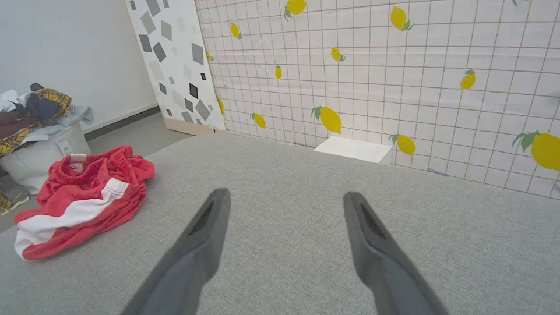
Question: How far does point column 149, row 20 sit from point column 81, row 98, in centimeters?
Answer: 77.0 cm

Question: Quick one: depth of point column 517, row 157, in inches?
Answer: 28.0 in

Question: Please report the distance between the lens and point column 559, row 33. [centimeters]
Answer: 57.5 cm

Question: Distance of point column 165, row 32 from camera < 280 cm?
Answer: yep

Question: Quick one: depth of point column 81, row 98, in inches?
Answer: 68.7 in

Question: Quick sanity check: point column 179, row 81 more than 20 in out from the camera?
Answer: yep

